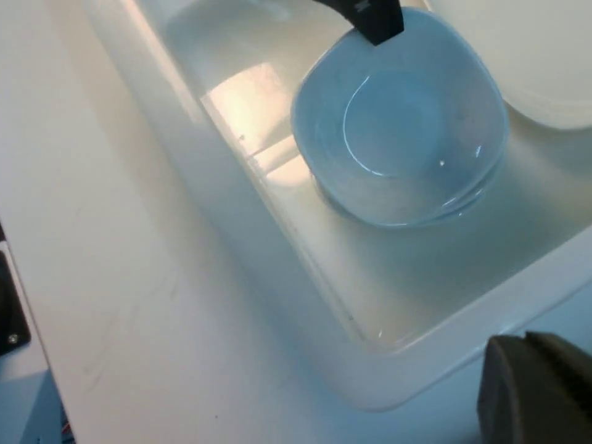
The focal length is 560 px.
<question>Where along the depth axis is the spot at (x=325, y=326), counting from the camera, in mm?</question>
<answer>I'd estimate 242 mm.</answer>
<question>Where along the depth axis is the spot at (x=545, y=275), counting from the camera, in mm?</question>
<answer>I'd estimate 236 mm.</answer>
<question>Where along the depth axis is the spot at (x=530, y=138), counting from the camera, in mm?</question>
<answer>I'd estimate 405 mm.</answer>
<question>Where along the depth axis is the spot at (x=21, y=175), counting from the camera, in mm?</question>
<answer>I'd estimate 461 mm.</answer>
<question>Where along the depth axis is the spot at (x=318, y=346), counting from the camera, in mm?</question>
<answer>I'd estimate 240 mm.</answer>
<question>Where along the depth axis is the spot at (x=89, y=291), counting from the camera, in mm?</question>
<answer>I'd estimate 419 mm.</answer>
